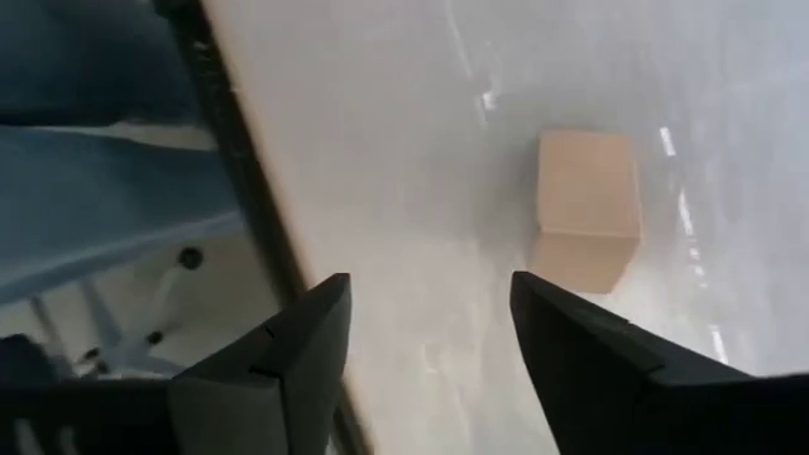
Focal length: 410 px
(1) Give me the side offset to the tan block located at (584,204), measured from the fingertips.
Solution: 4.9 cm to the right
(2) how far up or down should you move the gripper, in its own frame, to line up on the tan block located at (584,204)?
Solution: 1.5 cm up
(3) How far ahead, along the approach direction, is the tan block located at (584,204) from the gripper fingers?
Solution: 3.1 cm
